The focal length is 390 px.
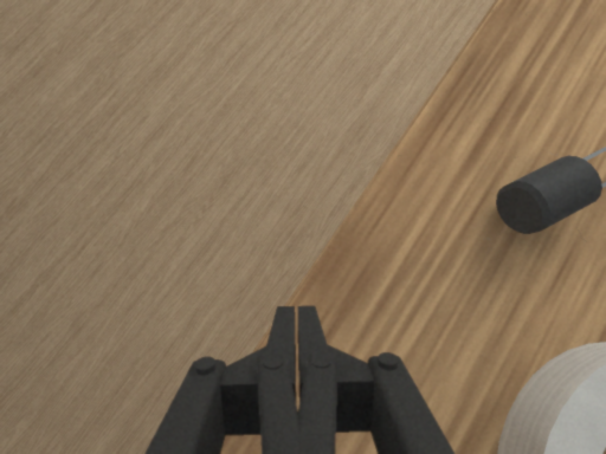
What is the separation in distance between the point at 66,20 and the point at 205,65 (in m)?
0.355

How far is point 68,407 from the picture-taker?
2.664ft

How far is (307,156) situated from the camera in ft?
3.203

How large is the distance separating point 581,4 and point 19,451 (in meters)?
1.081

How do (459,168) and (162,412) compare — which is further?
(162,412)

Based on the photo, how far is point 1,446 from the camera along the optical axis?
0.786 meters

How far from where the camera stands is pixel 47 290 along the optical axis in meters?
0.851

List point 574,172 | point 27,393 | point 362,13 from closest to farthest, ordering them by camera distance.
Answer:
1. point 574,172
2. point 27,393
3. point 362,13

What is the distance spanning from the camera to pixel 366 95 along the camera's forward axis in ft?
3.370

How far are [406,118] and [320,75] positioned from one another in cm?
25.3

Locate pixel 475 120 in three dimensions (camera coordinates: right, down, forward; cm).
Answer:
(8.1, -5.1, 18.6)

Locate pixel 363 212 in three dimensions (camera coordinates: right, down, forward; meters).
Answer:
(0.026, -0.006, 0.171)

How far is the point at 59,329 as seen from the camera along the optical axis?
2.751 ft

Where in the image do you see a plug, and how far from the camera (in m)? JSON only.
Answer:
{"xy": [549, 194], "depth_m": 0.151}

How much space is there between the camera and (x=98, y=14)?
988 millimetres

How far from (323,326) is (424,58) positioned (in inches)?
42.72

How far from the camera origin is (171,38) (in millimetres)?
997

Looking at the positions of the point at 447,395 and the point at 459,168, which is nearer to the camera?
the point at 447,395
